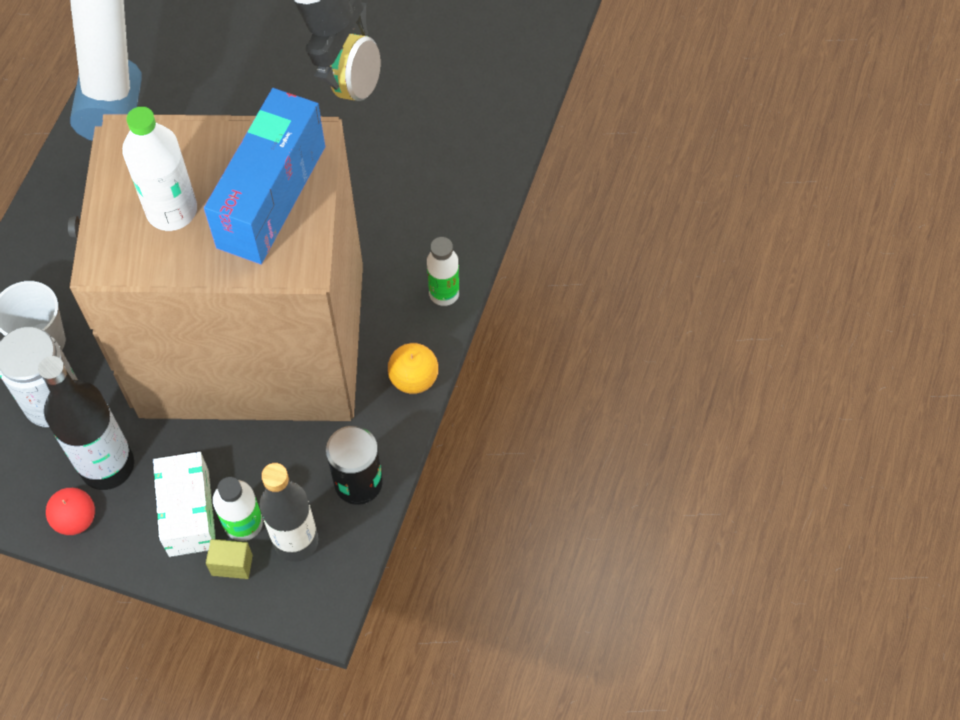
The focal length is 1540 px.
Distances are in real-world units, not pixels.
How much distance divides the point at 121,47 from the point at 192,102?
1.206ft

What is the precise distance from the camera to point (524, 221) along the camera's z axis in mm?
3045

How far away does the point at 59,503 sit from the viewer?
2.023 metres

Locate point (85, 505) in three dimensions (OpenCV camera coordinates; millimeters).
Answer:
(-521, 192, 2031)

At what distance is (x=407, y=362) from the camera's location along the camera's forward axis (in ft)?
6.907

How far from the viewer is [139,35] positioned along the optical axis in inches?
95.95

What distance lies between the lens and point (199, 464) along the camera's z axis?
2.037 m

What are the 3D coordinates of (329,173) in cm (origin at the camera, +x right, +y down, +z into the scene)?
(-18.5, -22.9, 188.7)

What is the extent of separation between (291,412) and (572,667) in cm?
81.5

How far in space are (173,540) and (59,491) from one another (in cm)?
17.5

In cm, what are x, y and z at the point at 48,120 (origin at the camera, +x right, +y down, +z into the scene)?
(-88.6, -49.2, 316.0)

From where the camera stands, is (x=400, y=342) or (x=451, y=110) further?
(x=451, y=110)

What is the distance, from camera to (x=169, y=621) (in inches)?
105.70

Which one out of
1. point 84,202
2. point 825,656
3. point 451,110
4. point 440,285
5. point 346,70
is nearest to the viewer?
point 84,202

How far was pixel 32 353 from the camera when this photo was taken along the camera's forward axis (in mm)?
2016

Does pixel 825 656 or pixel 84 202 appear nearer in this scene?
pixel 84 202

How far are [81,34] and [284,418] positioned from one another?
1.889 feet

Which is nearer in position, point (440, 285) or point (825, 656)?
point (440, 285)

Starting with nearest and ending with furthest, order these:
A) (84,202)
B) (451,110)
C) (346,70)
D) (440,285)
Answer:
(84,202), (346,70), (440,285), (451,110)

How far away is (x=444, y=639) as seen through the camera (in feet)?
8.752

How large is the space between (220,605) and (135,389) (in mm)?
309

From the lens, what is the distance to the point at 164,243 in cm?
184.4

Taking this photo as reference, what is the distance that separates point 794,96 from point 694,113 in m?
0.213
